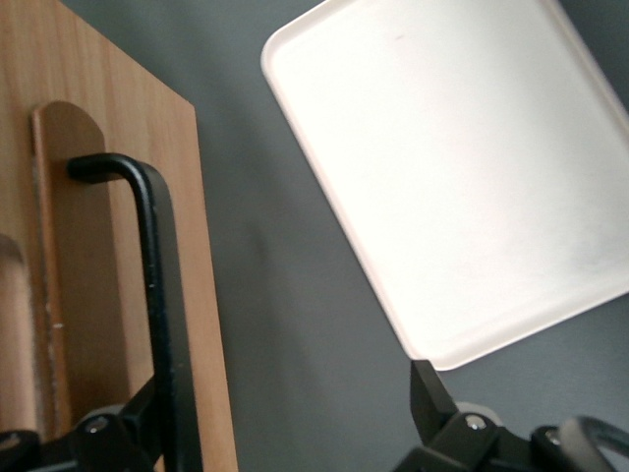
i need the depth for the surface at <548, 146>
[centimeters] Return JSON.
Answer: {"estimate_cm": 35.5}
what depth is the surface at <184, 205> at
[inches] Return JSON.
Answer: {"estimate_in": 10.1}
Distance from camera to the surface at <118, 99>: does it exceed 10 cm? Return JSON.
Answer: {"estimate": true}
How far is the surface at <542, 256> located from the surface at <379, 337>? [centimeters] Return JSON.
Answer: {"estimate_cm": 17.3}
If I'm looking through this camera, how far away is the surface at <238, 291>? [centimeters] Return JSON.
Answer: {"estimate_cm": 40.7}
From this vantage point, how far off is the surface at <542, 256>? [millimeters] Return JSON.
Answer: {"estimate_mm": 355}
